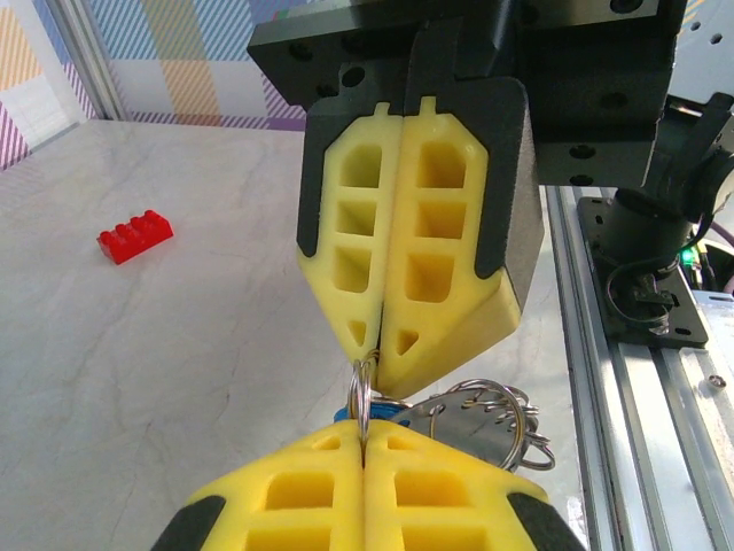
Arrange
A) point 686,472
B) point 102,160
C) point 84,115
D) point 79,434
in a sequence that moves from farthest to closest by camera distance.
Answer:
point 84,115, point 102,160, point 79,434, point 686,472

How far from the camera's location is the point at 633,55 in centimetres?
10.0

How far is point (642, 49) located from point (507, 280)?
0.204 ft

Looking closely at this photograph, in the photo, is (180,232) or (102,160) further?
(102,160)

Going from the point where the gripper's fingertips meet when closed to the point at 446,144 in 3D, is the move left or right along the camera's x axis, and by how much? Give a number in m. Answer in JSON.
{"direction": "right", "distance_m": 0.017}

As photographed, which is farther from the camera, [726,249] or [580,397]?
[726,249]

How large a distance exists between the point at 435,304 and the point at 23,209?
0.608 meters

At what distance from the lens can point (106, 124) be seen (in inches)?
28.35

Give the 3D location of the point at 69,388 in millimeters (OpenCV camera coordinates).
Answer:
(-216, 83, 332)

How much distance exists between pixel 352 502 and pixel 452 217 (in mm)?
58

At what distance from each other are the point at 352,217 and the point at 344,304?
0.069 feet

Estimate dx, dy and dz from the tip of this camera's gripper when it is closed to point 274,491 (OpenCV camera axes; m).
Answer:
(-0.014, -0.001, -0.022)

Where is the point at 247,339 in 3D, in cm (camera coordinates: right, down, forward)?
(-9.1, 5.0, 36.1)

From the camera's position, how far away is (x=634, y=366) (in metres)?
0.325

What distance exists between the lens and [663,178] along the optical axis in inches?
12.33

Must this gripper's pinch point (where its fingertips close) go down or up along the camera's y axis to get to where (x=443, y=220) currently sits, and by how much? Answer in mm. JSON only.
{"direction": "up", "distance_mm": 47}

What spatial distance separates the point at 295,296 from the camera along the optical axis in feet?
1.301

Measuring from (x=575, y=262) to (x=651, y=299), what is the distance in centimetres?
7.5

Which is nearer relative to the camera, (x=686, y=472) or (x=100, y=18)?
(x=686, y=472)

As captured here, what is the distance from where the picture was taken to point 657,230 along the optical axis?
349 mm

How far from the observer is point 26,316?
0.391 meters

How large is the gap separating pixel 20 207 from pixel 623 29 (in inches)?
25.14

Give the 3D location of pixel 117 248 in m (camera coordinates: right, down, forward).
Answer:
(-0.237, -0.028, 0.436)

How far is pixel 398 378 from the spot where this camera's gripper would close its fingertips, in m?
0.016

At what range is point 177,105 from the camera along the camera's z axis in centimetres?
77.2

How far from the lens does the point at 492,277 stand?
0.289 feet

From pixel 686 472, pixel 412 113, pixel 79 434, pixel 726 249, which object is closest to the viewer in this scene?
pixel 412 113
